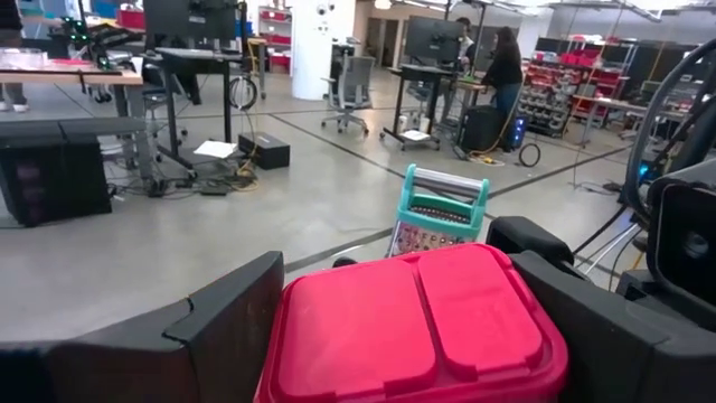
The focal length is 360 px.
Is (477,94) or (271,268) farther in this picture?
(477,94)

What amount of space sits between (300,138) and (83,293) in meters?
3.166

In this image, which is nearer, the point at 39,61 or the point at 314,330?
the point at 314,330

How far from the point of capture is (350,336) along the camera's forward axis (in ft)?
0.244

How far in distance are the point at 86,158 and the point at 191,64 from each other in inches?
48.89

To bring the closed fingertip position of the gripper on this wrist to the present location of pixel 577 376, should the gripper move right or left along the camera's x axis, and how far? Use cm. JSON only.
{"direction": "right", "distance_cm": 3.6}

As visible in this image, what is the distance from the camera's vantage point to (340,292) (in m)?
0.088

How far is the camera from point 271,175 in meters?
3.401

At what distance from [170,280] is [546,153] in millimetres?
5030

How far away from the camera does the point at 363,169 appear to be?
12.605ft

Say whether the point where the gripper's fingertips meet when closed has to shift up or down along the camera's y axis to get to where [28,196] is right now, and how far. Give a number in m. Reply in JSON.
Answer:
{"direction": "up", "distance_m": 0.069}

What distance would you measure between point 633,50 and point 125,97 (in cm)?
638.1

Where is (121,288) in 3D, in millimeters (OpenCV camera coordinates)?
(-1203, 418, 1802)

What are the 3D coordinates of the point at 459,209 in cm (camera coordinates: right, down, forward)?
(13.2, 0.7, 48.9)

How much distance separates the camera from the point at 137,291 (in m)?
1.792

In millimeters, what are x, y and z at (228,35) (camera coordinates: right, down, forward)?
(-1111, -1423, 3020)

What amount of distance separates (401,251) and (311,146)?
3.964 meters

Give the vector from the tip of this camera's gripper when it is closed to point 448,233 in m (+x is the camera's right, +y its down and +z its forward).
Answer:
(0.105, 0.019, 0.373)

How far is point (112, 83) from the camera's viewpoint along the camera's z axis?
97.15 inches

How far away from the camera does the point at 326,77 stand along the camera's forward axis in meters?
5.694

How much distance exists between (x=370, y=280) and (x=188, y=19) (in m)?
3.348

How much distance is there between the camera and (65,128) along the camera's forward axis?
2.345m

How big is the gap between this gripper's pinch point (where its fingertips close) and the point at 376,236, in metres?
2.531

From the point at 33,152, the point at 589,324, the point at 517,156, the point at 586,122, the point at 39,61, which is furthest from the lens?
the point at 586,122

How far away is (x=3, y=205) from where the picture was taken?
2.302 meters

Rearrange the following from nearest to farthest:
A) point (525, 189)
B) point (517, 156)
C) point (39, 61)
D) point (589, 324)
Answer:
point (589, 324)
point (39, 61)
point (525, 189)
point (517, 156)

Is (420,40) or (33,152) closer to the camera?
(33,152)
